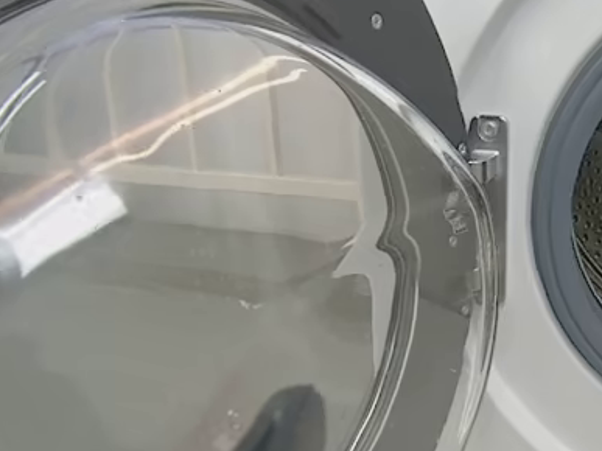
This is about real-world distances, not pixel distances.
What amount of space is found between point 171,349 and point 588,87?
30.1cm

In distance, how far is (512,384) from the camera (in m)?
0.533

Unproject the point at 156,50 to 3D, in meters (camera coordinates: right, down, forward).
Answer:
(-0.046, -0.058, 0.277)

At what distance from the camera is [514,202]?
19.54 inches

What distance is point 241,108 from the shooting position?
310 millimetres

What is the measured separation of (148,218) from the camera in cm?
28.1

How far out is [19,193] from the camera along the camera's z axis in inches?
9.95

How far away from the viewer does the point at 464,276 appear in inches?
14.72

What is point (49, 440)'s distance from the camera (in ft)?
0.848

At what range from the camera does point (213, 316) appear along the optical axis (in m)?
0.304

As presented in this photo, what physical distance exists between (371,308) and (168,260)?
0.420ft

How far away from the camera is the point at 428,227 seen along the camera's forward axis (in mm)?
384

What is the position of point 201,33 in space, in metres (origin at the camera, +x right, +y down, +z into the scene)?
(-0.033, -0.068, 0.289)

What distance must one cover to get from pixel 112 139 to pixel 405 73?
0.177 metres

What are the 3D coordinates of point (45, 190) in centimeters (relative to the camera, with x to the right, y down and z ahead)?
(-7.5, -1.0, 25.8)

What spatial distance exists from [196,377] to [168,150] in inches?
3.30

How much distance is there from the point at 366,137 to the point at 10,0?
16.2 centimetres

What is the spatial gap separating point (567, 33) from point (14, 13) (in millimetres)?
315
